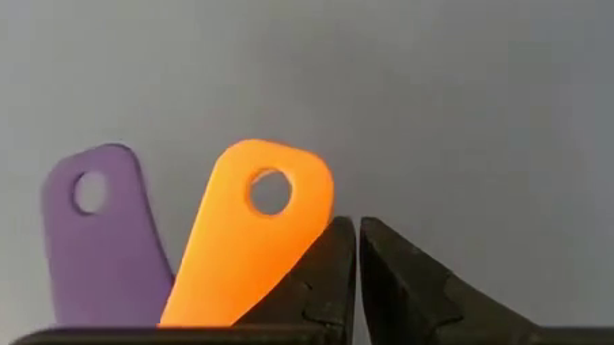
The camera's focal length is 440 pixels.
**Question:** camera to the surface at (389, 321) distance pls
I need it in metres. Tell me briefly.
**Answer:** About 0.08m from the camera.

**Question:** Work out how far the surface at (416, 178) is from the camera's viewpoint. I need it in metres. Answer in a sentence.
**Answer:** It's roughly 0.15m from the lens.

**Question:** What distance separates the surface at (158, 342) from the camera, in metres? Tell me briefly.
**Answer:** 0.04m, roughly.

